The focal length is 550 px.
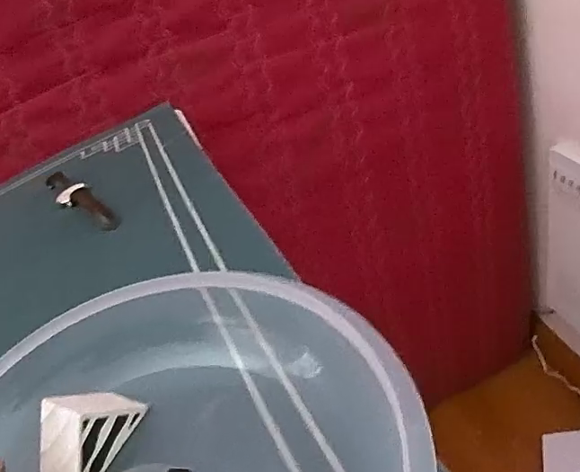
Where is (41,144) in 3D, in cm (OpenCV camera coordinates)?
(-30.0, -11.8, 62.2)

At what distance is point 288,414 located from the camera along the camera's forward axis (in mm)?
220

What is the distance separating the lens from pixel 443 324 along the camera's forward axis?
0.94m

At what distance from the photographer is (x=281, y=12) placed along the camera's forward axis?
646 millimetres

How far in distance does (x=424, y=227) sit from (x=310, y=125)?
25.5 centimetres

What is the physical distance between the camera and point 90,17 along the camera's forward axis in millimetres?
582

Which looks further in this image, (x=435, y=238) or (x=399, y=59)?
(x=435, y=238)

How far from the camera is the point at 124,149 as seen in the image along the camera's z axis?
0.55 m

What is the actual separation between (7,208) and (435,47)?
0.57m

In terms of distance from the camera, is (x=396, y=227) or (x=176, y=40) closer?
(x=176, y=40)

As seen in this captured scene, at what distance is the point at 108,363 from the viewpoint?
261 mm

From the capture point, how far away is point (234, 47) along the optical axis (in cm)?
64.9

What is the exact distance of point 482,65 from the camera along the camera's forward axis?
2.480ft

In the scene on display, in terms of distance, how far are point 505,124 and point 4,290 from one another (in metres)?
0.72

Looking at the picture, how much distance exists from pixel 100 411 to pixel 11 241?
303mm

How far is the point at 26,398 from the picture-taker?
0.24m

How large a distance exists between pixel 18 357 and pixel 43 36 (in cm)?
46.2

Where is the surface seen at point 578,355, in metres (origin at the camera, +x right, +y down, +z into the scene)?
(0.520, 0.207, 0.896)

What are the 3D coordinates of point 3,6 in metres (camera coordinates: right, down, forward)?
(-0.335, -0.272, 0.543)

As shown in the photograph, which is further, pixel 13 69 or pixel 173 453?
pixel 13 69

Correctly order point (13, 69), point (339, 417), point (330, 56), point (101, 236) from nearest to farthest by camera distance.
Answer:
1. point (339, 417)
2. point (101, 236)
3. point (13, 69)
4. point (330, 56)

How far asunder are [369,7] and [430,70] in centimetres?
12.9

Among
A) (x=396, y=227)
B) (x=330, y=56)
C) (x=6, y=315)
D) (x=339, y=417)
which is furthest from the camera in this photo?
(x=396, y=227)
